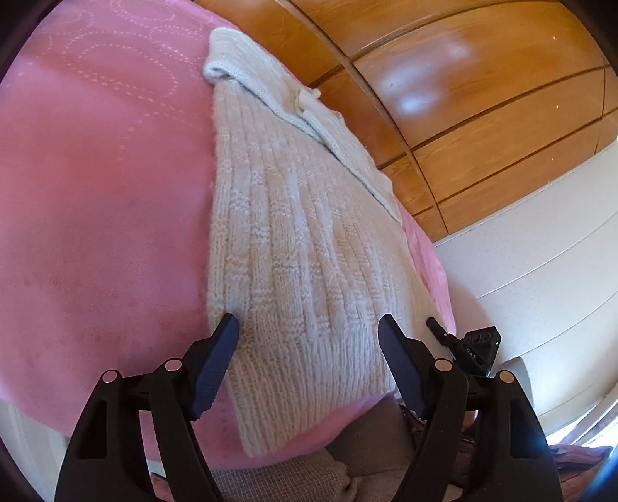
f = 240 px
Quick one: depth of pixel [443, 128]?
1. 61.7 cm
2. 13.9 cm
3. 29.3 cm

1.

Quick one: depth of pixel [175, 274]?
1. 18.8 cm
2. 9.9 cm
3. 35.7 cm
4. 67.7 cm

2.

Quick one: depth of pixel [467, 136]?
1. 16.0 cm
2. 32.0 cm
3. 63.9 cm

3.

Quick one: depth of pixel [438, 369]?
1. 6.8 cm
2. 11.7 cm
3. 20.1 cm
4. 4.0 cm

1.

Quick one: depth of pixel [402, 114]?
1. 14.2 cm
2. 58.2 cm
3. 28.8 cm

2.

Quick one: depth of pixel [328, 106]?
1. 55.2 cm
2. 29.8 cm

1.

